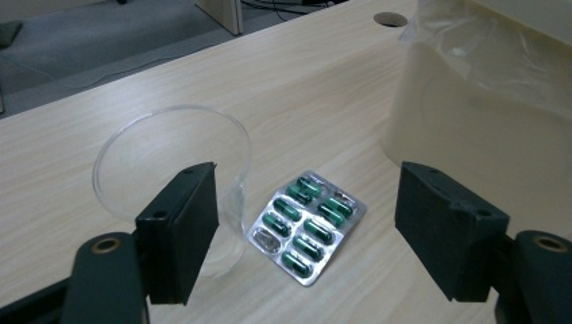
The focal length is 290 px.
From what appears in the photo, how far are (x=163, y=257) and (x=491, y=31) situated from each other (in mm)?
168

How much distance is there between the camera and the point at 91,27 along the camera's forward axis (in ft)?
5.65

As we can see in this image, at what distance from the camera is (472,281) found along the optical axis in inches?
2.81

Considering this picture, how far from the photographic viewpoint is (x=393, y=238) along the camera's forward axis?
21.0 cm

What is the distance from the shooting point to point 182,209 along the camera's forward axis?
7.3 cm

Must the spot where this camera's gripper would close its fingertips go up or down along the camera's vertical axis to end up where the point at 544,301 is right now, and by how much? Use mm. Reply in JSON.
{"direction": "down", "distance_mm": 16}

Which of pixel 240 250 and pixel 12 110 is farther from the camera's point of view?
pixel 12 110

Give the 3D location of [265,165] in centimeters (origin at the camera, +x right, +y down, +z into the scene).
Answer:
(-1.8, 0.3, 25.0)

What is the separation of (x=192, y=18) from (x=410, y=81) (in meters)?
1.93

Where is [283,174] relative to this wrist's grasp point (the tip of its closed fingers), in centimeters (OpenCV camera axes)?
(-1.1, 0.3, 13.0)

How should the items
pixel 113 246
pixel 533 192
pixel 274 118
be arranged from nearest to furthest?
pixel 113 246 < pixel 533 192 < pixel 274 118

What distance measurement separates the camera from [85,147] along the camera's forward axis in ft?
0.86

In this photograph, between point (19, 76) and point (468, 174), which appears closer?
point (468, 174)

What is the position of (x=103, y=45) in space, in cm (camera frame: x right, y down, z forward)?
(-100.9, -64.6, 160.2)

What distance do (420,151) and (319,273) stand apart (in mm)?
117

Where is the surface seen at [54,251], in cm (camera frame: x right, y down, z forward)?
(-16.0, 6.2, 20.1)

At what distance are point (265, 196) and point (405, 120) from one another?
0.12m

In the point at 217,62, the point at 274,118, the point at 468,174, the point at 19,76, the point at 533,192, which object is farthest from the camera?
the point at 19,76

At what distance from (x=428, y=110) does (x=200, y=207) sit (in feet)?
0.56

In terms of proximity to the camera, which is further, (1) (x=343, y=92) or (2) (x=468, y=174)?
(1) (x=343, y=92)

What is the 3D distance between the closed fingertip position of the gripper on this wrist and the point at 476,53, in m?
0.11

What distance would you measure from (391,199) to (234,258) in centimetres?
12.8

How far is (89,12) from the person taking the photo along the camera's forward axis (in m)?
1.83

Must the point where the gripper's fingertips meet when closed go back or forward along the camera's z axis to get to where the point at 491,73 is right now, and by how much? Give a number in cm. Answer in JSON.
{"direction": "forward", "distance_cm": 3.1}

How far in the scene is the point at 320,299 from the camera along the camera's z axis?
0.18m

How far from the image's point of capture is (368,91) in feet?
1.04

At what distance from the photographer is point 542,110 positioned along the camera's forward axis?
0.14m
